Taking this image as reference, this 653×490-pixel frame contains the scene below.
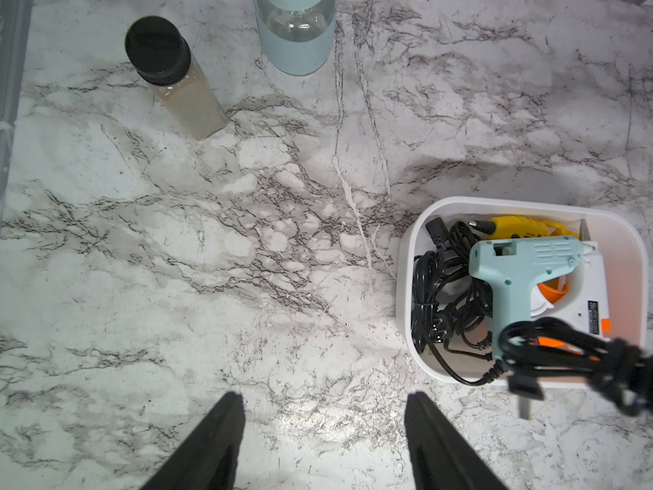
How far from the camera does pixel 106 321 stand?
0.284 metres

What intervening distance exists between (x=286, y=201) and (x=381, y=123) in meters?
0.139

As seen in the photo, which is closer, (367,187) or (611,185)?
(367,187)

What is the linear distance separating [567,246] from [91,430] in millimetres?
502

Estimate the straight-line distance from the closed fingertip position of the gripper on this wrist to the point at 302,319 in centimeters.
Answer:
21.3

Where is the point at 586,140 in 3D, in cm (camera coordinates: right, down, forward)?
(31.7, -12.0, 34.4)

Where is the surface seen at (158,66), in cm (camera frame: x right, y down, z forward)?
(-12.4, -12.3, 20.0)

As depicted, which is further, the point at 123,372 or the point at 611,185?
the point at 611,185

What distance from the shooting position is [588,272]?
267 mm

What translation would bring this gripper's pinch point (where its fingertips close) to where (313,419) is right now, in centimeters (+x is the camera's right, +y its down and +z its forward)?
(-1.3, 12.9, 20.6)

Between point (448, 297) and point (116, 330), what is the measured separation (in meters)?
0.367

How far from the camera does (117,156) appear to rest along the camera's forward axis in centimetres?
29.1

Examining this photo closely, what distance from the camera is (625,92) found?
350 mm

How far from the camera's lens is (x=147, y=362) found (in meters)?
0.287

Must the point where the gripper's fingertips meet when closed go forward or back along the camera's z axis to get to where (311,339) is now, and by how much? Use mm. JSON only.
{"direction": "forward", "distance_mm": 210}

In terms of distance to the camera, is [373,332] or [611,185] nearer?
[373,332]

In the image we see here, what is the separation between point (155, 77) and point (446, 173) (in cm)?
29.9

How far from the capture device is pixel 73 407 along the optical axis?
27.8 cm

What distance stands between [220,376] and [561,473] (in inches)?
16.15

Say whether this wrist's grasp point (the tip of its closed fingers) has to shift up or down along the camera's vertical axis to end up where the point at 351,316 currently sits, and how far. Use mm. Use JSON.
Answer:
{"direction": "down", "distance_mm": 24}

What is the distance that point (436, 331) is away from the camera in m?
0.279

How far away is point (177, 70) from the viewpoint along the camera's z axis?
207mm

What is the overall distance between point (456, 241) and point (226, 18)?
13.57 inches

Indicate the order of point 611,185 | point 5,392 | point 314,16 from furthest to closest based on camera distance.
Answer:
point 611,185, point 5,392, point 314,16

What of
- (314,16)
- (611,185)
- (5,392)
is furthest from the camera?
(611,185)

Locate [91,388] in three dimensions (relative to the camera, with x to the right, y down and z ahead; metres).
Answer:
(-0.249, 0.142, 0.280)

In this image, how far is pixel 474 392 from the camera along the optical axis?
31.9 centimetres
